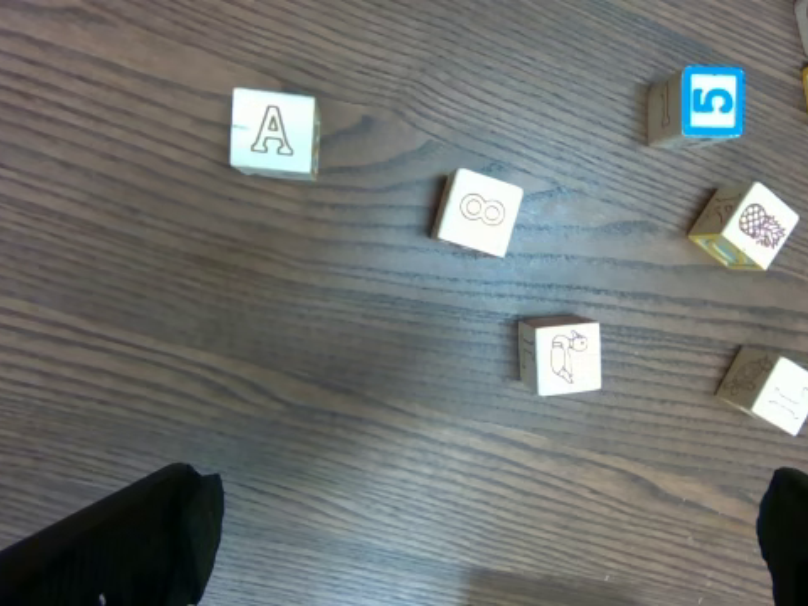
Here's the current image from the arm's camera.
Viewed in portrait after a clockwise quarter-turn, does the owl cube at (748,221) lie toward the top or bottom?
bottom
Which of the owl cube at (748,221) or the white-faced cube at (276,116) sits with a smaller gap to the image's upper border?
the white-faced cube
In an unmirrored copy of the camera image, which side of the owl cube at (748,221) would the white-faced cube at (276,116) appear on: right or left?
left
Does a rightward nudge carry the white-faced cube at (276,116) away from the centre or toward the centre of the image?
toward the centre
